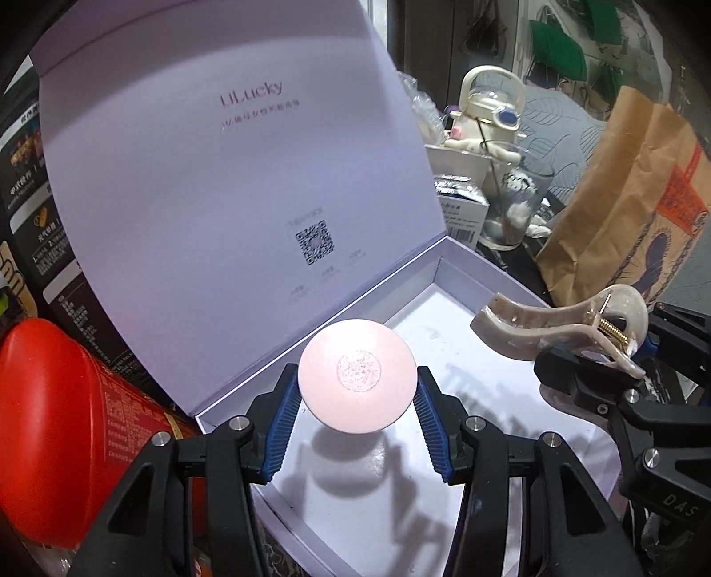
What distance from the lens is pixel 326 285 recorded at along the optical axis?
0.505 feet

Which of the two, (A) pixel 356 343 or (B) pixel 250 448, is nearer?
(B) pixel 250 448

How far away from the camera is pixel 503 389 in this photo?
183 mm

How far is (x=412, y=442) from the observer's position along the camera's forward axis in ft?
0.538

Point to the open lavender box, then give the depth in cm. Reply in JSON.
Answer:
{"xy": [471, 266], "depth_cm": 20.5}

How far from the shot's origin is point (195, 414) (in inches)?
4.80

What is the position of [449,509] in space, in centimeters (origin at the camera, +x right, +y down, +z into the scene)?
(6.2, 13.8, 13.2)

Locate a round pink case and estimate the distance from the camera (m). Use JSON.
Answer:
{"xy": [358, 375], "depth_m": 0.106}

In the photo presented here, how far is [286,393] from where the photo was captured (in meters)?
0.096

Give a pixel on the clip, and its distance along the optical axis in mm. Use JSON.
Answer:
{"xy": [560, 329], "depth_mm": 93}

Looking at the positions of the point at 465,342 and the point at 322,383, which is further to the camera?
the point at 465,342

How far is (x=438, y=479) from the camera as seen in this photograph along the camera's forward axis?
0.481ft

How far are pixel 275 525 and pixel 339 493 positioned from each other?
57mm

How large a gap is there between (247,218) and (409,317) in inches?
6.00

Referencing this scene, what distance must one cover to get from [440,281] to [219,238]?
19.0cm

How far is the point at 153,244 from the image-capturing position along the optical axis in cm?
9.5

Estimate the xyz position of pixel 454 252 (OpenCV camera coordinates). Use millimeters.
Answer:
(82, -39, 211)

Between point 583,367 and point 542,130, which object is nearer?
point 583,367

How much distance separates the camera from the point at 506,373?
7.49 inches

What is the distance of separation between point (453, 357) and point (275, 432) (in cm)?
16.2

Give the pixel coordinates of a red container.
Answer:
[53,426]
